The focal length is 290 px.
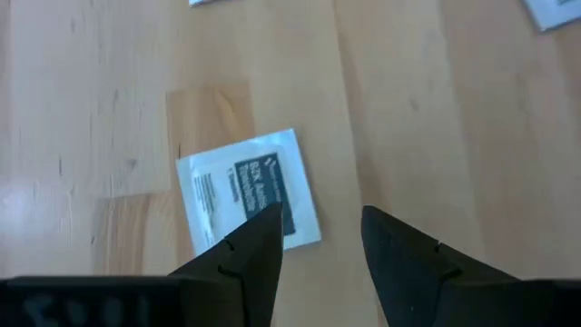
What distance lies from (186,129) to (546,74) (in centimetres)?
16.1

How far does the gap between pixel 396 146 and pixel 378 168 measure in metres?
0.01

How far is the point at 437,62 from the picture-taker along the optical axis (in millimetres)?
129

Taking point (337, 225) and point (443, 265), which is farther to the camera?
point (337, 225)

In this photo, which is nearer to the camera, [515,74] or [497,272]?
[497,272]

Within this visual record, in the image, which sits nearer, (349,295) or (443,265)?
(443,265)

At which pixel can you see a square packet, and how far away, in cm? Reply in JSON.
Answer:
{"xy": [247, 187], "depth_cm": 13.4}

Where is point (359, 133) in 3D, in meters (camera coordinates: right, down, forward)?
(0.029, -0.014, 0.131)

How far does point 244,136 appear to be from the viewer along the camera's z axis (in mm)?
137

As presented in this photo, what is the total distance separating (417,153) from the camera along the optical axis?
0.415 feet

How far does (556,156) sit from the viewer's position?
11.9 cm

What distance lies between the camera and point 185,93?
0.14 metres

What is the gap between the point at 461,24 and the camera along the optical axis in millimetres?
130

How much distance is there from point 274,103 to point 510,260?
11.9cm

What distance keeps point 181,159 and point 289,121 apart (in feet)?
0.18

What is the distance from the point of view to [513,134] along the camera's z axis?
12.2cm

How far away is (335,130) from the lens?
0.13 meters

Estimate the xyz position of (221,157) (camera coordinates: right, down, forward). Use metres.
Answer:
(-0.033, -0.004, 0.137)
